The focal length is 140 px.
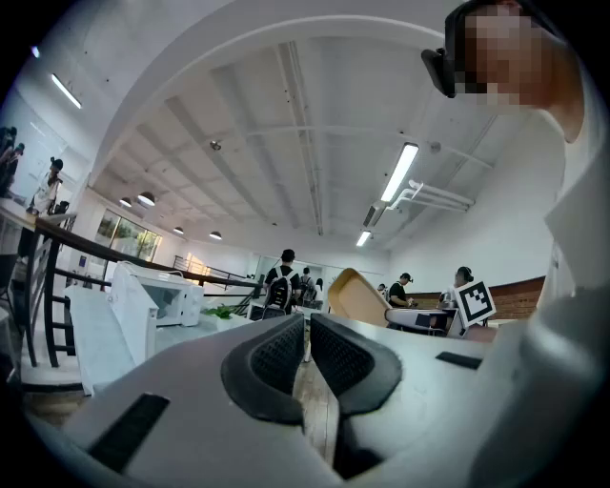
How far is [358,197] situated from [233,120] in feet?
10.71

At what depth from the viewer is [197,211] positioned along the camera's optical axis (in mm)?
5681

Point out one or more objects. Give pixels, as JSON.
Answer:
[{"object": "container", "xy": [356, 296]}, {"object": "white microwave", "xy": [156, 296]}]

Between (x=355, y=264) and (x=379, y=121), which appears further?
(x=355, y=264)

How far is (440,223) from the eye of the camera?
2.89 metres

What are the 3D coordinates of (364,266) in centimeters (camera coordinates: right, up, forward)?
(240.1, -98.2, 571.1)

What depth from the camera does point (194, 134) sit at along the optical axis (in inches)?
92.78

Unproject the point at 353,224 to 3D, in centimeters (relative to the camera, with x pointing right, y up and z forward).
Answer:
(163.2, 65.3, 492.2)

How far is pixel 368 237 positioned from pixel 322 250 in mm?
2143

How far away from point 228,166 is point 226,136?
1069 mm

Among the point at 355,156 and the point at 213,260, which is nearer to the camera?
the point at 355,156

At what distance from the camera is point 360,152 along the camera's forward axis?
2302mm

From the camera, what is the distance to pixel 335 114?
5.859 feet

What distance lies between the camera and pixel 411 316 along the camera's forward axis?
20.4cm

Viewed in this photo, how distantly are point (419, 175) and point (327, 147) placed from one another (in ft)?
6.36

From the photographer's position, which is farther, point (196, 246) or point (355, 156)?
point (196, 246)

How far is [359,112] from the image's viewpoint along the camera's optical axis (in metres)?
1.68

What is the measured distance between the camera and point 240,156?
3.13 metres
